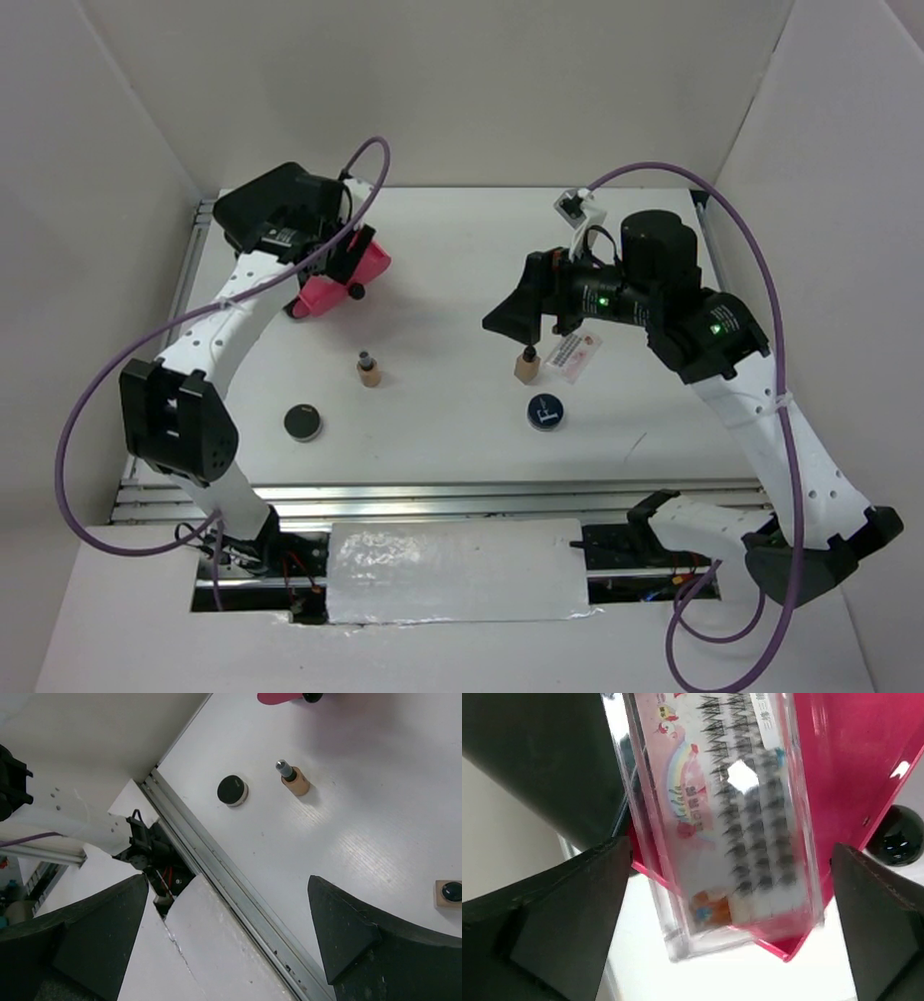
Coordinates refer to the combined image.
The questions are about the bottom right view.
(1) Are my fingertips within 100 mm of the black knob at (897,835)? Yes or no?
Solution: Yes.
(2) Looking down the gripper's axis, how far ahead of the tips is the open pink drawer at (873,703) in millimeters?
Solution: 84 mm.
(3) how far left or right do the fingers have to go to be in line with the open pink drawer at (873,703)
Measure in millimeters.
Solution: Right by 71 mm.
